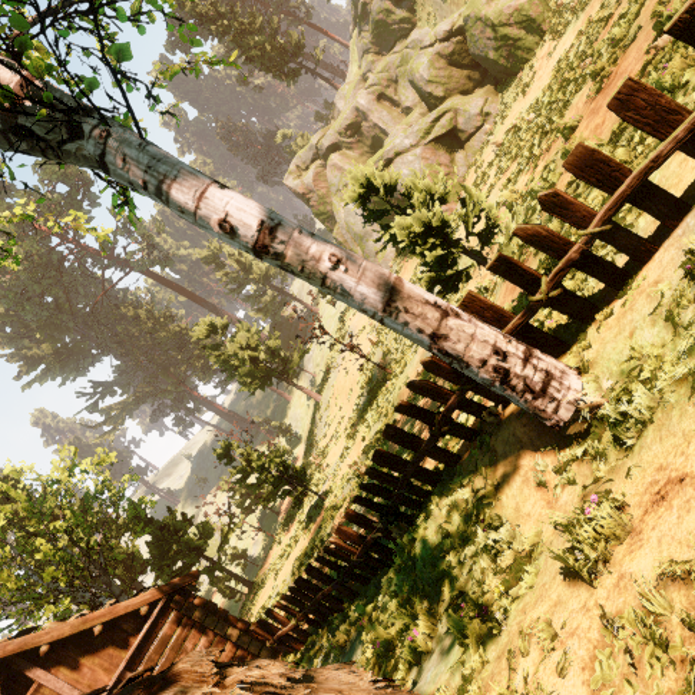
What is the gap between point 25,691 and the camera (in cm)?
1763

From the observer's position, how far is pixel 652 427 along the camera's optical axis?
11.9 feet

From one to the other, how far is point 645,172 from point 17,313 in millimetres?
78608

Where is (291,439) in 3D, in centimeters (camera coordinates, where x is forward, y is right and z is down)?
(5420, -644, 1055)

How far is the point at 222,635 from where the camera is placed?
13788 mm

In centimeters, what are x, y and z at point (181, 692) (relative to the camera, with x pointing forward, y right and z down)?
(380, -131, 272)

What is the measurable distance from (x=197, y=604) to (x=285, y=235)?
13537 millimetres

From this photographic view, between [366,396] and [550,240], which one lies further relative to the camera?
[366,396]

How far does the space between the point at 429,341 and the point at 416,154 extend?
792 inches

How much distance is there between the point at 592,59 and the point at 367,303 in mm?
11775

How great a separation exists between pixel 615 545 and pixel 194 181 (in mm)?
4808

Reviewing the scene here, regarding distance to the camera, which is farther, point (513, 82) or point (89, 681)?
point (513, 82)

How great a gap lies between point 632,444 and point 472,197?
4.29 m

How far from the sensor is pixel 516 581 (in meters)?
4.49

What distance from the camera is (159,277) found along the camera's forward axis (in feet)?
210

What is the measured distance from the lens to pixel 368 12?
30665mm

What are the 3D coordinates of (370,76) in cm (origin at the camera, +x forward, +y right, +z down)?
(3223, 168, -1963)

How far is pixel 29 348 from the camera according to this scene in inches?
2670

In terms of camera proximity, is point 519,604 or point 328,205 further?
point 328,205

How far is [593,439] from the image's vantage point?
173 inches

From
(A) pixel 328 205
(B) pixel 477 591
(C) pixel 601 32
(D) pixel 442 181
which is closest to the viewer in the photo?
(B) pixel 477 591

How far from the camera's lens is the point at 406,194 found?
7.46 m

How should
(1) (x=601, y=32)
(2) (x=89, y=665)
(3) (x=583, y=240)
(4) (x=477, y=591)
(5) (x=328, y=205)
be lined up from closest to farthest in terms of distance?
(3) (x=583, y=240) → (4) (x=477, y=591) → (1) (x=601, y=32) → (2) (x=89, y=665) → (5) (x=328, y=205)
